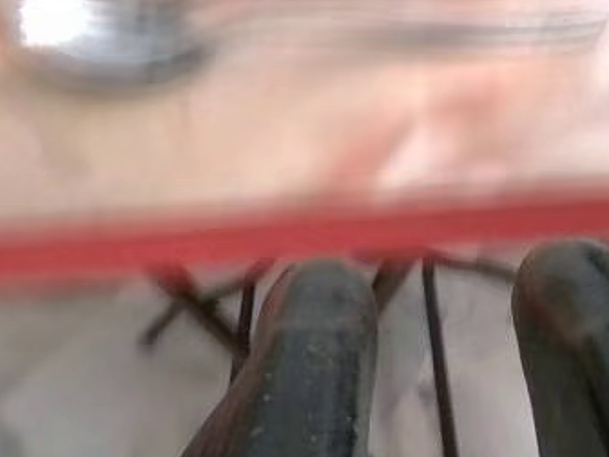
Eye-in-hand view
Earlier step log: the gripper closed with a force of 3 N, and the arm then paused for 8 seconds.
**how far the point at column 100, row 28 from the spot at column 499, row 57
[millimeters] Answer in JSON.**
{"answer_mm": 122}

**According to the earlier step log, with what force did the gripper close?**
The gripper closed with a force of 3 N.

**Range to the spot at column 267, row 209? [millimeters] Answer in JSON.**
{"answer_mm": 177}

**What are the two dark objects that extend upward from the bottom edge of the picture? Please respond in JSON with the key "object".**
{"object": "gripper fingers"}

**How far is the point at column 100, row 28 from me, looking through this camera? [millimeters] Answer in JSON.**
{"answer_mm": 232}

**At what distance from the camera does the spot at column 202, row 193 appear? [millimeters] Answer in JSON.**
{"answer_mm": 186}

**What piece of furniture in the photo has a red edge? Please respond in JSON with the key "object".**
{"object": "table"}

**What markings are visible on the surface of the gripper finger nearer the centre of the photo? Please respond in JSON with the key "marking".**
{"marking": "small pale specks"}

